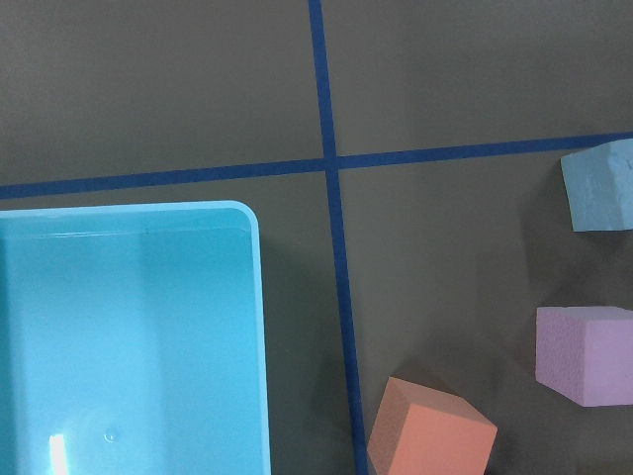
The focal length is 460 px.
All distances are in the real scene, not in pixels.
The estimated distance from the spot at (364, 445) to the spot at (52, 437) is 9 inches.
The spot at (486, 352) and the spot at (575, 193) are 6 inches apart.
Along the camera's viewing axis, the spot at (205, 150) is 14 inches out.
